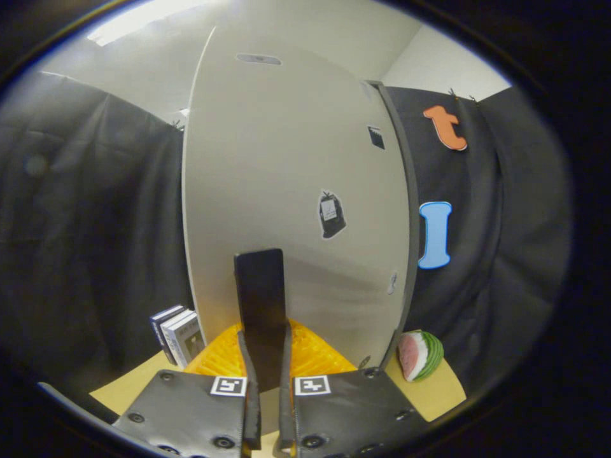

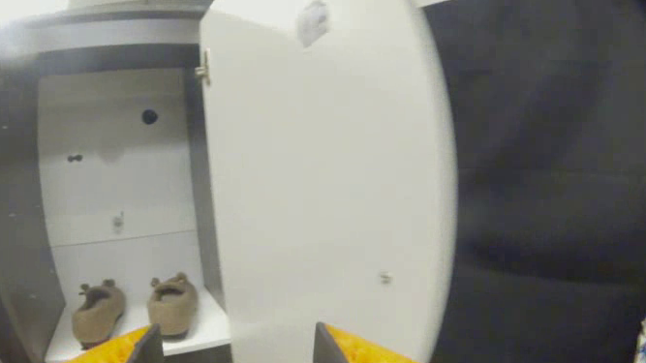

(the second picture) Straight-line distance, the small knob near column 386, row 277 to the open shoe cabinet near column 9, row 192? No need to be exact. About 53 cm.
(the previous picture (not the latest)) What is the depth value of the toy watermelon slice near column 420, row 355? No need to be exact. I'd say 49 cm.
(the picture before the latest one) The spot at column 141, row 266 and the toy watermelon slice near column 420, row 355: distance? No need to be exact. Estimated: 113 cm.
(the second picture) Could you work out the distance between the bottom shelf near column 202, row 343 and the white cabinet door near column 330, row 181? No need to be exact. roughly 38 cm
